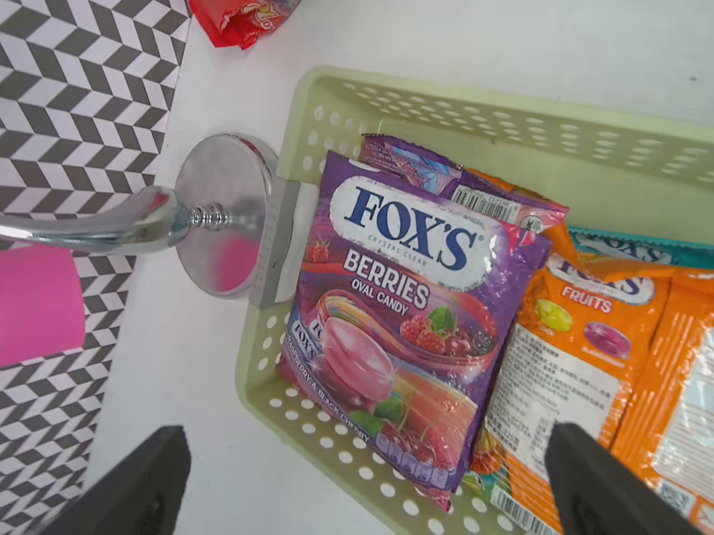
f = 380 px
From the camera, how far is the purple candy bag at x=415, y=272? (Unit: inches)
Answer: about 7.7 in
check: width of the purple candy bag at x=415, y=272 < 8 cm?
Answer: no
